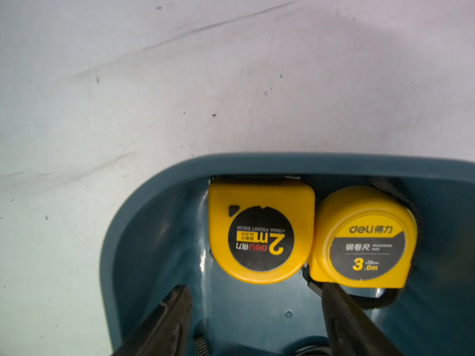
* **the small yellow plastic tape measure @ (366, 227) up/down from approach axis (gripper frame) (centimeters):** 2.0 up
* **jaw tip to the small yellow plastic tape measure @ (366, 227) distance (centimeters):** 6.6
